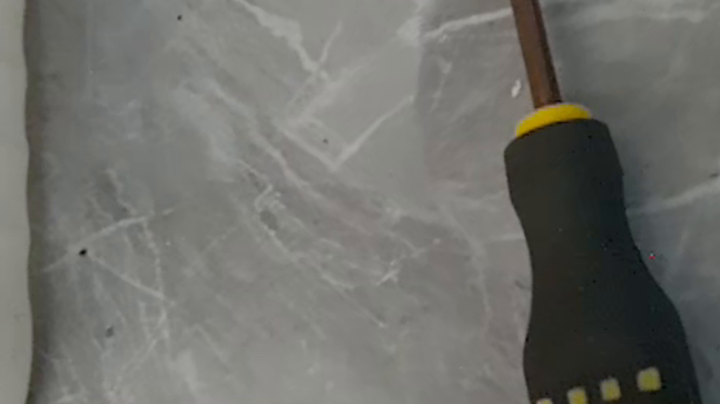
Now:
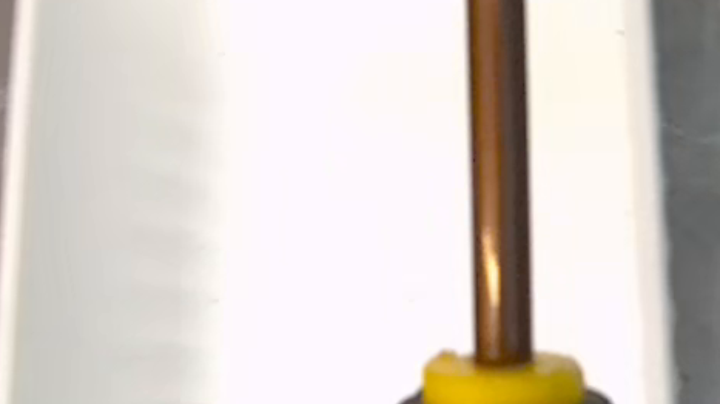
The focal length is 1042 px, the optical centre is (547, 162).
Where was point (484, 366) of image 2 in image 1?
moved
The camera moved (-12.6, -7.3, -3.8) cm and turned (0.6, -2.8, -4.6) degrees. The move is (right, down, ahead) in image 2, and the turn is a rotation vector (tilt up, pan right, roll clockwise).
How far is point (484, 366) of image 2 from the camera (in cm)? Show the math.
Same point in image 1: it moved, so can't triangulate
Estimated depth ≈ 8.4 cm
